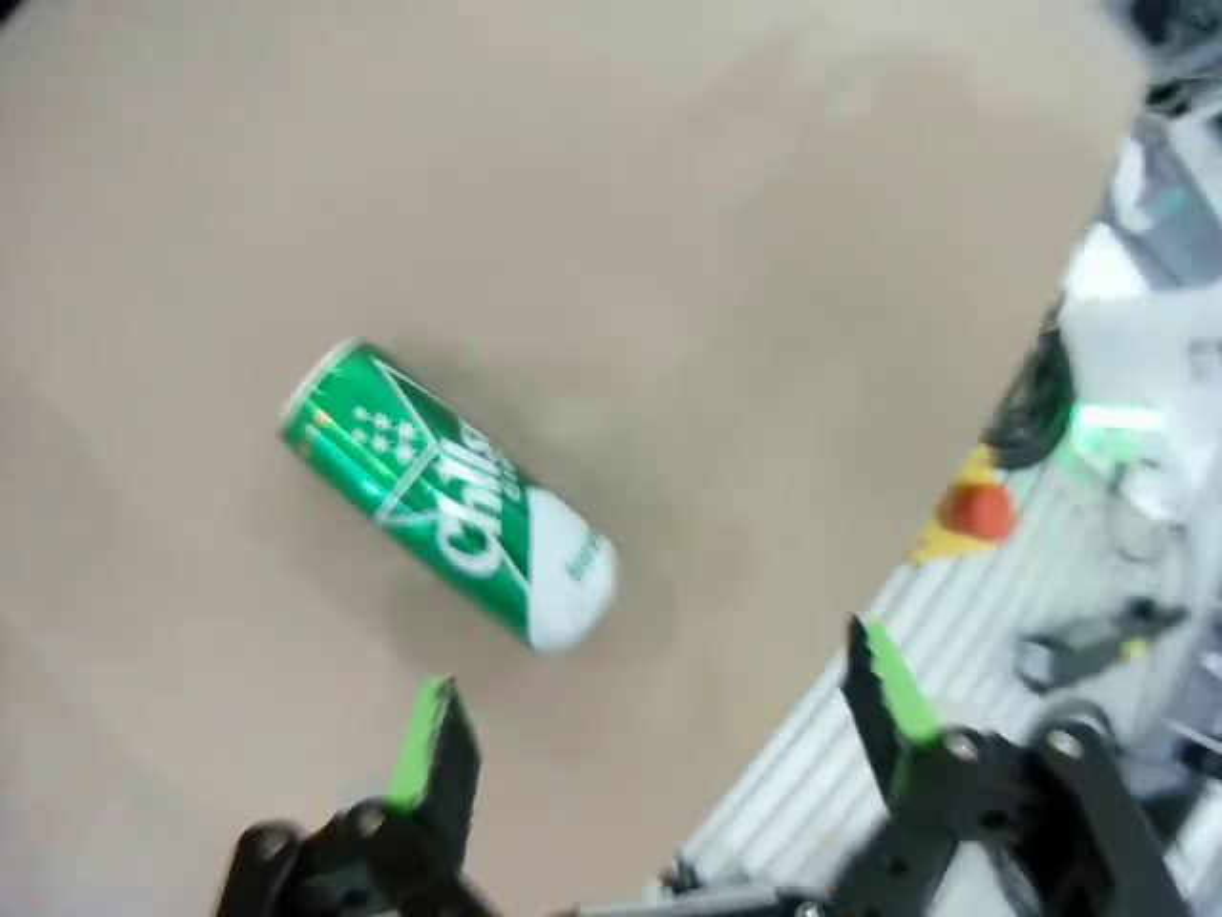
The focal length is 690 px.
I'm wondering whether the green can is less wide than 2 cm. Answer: no
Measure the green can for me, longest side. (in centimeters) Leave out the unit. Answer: 13.8
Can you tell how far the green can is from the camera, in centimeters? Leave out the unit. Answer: 23.5
